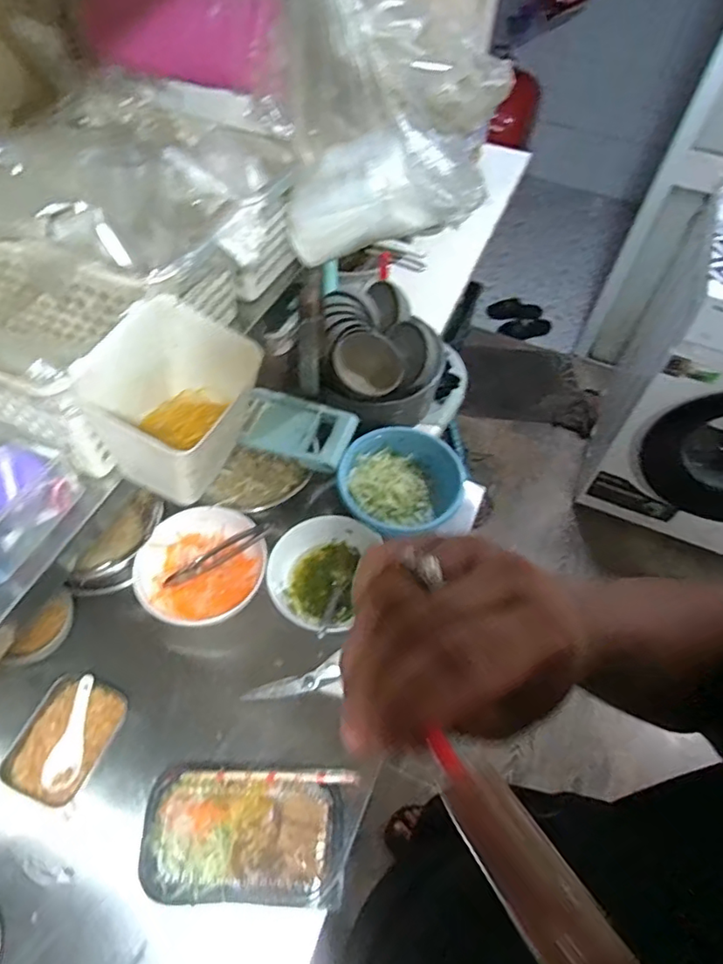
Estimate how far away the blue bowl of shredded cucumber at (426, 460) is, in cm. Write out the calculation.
Edge pixels: (336, 480), (466, 480)
True span parallel to the image plane: about 21.3 cm
Span in the image = 466 - 336 = 130 px
Focal length: about 570 px
Distance = focal length * true span / span in the image = 570 * 21.3 / 130 = 93.4 cm
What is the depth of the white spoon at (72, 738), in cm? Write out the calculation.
Edge pixels: (94, 677), (45, 792)
True span parallel to the image plane: about 15.3 cm
Span in the image = sqrt((94 - 45)^2 + (792 - 677)^2) = 125 px
Distance = focal length * true span / span in the image = 570 * 15.3 / 125 = 69.8 cm
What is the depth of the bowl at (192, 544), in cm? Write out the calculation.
Edge pixels: (132, 567), (265, 566)
True span parallel to the image plane: about 19.1 cm
Span in the image = sqrt((265 - 132)^2 + (567 - 566)^2) = 133 px
Distance = focal length * true span / span in the image = 570 * 19.1 / 133 = 81.9 cm
